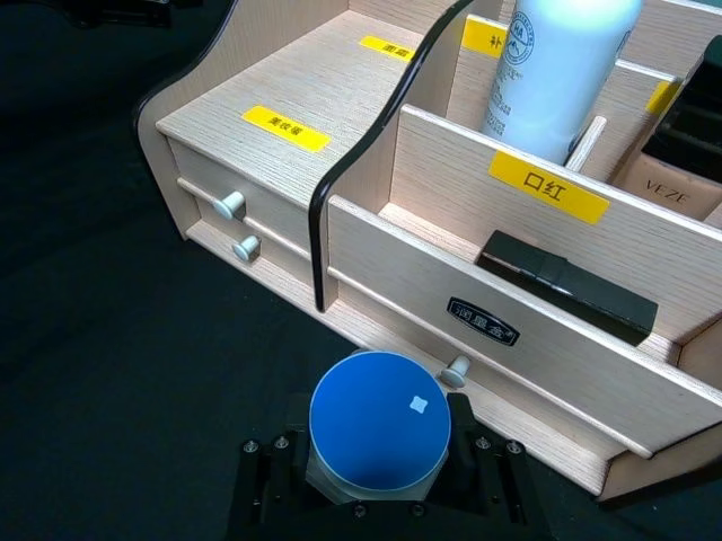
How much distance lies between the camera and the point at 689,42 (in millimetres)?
216

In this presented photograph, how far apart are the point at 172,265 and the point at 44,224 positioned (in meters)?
0.099

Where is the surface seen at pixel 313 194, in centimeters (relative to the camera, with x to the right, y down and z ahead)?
(-1.9, -3.2, 18.6)

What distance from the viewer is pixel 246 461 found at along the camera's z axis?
0.433 ft

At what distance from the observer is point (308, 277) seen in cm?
25.2

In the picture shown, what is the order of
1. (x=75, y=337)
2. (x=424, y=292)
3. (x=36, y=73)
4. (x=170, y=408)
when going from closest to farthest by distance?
1. (x=424, y=292)
2. (x=170, y=408)
3. (x=75, y=337)
4. (x=36, y=73)

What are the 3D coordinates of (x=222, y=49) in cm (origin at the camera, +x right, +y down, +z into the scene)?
(-7.3, -12.1, 24.0)

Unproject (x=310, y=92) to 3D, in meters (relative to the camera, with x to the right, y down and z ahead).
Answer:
(-0.026, -0.099, 0.247)

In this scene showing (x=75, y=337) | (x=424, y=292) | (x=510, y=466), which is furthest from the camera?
(x=75, y=337)

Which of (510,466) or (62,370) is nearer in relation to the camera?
(510,466)

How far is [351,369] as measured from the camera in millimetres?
157

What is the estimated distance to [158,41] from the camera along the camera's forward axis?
0.443 metres

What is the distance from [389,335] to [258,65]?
6.91 inches

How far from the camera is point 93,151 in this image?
0.338 metres

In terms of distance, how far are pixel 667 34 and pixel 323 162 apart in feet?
0.599

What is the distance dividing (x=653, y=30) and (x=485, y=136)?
0.383 ft

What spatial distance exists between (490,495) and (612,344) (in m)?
0.067

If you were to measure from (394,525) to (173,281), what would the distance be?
210 mm

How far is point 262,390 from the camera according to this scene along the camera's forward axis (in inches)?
8.90

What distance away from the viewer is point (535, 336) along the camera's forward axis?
166 mm

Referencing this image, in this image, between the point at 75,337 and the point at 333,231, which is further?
the point at 75,337

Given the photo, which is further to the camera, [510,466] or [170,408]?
[170,408]

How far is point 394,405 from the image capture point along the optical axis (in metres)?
0.151
